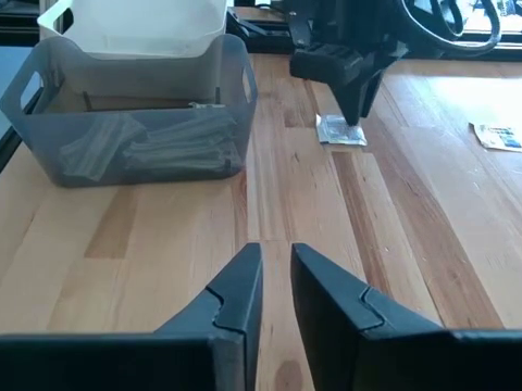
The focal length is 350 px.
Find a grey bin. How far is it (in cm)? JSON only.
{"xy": [137, 121], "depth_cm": 27.0}
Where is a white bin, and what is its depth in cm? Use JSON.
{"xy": [123, 28], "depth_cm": 46.5}
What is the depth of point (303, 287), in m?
0.089
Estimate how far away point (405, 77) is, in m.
0.474
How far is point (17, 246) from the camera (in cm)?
26.7
